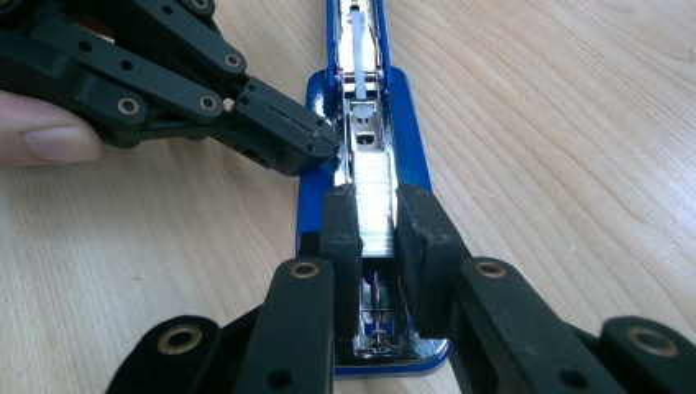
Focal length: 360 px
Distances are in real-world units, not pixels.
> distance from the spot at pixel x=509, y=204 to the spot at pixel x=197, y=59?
13.4 centimeters.
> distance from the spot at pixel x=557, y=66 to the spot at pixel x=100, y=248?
23.4 centimeters.
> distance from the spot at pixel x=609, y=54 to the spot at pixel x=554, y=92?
4.3 centimeters.
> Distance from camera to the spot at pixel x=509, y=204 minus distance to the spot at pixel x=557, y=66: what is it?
-3.0 centimeters.
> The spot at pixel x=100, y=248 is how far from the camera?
15.0 centimeters.
